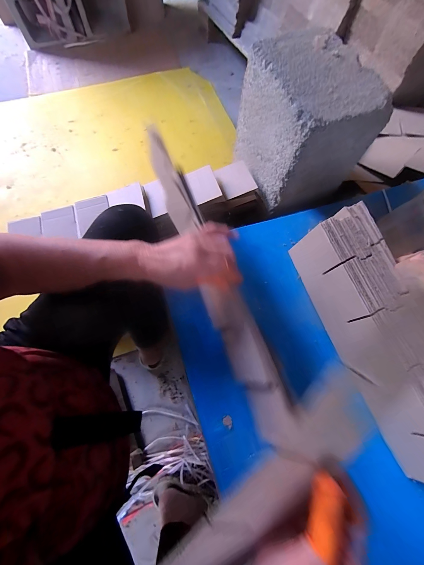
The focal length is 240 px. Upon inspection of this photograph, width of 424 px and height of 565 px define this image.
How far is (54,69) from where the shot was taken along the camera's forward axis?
112.1 centimetres

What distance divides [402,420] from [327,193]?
1.628 feet

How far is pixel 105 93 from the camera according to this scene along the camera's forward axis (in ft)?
3.463

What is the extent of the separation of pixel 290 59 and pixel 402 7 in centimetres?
46.6

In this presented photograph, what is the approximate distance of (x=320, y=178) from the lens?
0.536 metres

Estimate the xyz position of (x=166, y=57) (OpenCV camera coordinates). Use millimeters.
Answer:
(-218, -1081, 1169)

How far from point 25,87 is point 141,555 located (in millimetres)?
1762

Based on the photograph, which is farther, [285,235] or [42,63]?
[42,63]

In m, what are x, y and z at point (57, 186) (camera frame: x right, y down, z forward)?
(-0.567, -0.355, 0.897)

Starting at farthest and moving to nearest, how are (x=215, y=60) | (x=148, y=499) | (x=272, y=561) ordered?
(x=215, y=60), (x=148, y=499), (x=272, y=561)

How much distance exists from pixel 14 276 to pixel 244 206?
0.498 m

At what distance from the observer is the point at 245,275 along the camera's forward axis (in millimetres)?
477

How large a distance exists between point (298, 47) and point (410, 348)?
22.03 inches

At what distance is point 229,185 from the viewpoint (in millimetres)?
588

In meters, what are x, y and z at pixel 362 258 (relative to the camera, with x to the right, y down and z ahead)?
(0.244, -0.039, 0.396)

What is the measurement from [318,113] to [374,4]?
0.575 meters

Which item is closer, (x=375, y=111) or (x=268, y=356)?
(x=268, y=356)

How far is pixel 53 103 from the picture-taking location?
1020mm

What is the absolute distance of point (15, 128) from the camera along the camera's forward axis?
964 mm

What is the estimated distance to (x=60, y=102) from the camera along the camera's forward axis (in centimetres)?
102.3

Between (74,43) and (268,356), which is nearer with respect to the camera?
(268,356)

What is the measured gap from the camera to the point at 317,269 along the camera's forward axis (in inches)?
17.17

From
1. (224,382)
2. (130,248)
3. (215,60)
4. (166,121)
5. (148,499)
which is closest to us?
(130,248)
